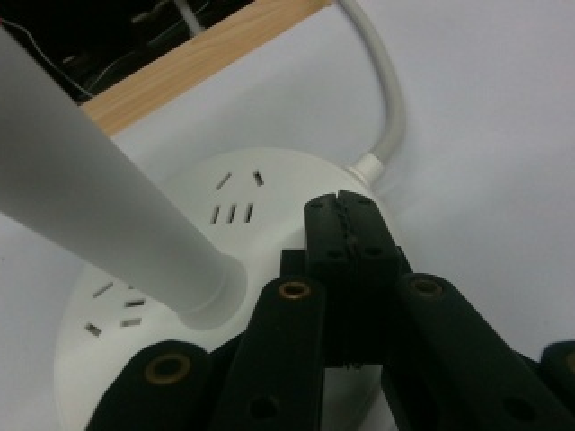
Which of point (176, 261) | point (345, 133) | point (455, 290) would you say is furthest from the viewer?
point (345, 133)

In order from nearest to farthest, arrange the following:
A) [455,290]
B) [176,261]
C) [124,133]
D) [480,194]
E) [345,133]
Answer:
[455,290]
[176,261]
[480,194]
[345,133]
[124,133]

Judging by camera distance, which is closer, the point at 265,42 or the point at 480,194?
the point at 480,194

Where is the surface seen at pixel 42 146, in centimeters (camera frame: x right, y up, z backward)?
(-3.9, 1.1, -6.2)

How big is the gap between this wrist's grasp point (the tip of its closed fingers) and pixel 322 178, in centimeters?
2.6

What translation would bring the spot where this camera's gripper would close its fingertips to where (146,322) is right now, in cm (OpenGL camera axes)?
(-5.7, -2.6, -0.9)

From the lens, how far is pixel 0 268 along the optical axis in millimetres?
210

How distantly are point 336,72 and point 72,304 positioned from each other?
0.516ft

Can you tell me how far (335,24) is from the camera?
221 mm

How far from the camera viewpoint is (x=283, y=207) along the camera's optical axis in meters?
0.128

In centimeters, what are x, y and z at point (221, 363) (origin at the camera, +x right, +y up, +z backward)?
(-1.1, -2.4, -6.3)

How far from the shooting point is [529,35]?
0.558 ft

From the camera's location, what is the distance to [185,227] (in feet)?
0.312

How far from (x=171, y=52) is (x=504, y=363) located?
0.318 metres

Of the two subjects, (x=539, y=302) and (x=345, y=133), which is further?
(x=345, y=133)

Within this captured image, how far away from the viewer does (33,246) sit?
21.1 centimetres

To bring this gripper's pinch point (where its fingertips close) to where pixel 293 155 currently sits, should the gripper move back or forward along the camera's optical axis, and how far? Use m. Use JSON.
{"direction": "forward", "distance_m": 0.026}

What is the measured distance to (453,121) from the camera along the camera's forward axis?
0.160 m

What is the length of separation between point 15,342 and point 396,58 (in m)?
0.223

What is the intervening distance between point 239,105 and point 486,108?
12.2cm

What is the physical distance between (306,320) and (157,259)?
4.1 centimetres

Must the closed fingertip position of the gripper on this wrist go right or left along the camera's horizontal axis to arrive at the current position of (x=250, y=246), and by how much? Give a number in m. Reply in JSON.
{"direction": "left", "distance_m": 0.025}

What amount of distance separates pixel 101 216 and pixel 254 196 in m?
0.065

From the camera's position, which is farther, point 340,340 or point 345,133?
point 345,133

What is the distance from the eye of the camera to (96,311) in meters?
0.131

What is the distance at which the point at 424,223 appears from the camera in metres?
0.141

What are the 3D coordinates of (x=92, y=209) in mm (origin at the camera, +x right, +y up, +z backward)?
(-36, 1, -73)
